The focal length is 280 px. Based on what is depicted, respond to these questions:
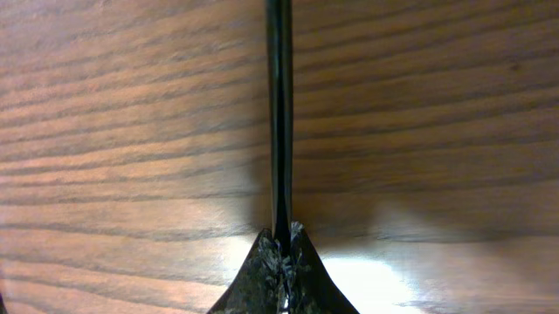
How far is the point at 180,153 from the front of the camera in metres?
0.100

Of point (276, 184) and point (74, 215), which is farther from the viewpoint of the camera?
point (74, 215)

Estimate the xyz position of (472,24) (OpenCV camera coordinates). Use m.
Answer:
(0.050, -0.033, 0.071)

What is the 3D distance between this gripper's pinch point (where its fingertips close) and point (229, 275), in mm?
25

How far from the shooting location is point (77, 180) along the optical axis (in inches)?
4.51

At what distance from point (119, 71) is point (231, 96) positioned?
4.3 centimetres

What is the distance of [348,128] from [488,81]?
1.48 inches

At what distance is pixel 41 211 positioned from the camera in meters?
0.124

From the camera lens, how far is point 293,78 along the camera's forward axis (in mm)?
85

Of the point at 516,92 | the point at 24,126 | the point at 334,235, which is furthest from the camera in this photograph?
the point at 24,126

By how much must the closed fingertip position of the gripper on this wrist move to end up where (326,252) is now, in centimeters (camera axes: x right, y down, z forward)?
(1.7, -0.2, 0.1)

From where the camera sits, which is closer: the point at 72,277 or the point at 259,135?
the point at 259,135

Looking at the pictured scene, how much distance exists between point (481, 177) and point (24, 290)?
0.203 meters

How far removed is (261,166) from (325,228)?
3.0 cm

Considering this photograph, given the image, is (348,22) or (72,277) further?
(72,277)

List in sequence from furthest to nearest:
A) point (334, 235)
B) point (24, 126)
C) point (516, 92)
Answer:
1. point (24, 126)
2. point (334, 235)
3. point (516, 92)

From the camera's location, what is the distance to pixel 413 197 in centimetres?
8.5

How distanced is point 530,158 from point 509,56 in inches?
1.10

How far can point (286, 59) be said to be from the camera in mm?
84

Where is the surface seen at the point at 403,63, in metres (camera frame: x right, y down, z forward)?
(0.034, -0.025, 0.077)

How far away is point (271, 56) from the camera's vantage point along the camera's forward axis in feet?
0.278

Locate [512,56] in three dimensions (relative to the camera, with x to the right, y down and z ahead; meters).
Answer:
(0.060, -0.025, 0.071)

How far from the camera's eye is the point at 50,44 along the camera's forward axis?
0.102m

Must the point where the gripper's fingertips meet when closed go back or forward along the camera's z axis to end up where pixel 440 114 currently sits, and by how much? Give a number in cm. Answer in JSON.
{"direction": "back", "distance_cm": 1.7}

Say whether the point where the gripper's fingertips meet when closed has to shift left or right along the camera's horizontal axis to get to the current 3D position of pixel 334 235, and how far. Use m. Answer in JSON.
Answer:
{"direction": "right", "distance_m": 0.019}

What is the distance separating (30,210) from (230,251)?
96mm

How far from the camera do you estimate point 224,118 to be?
0.093m
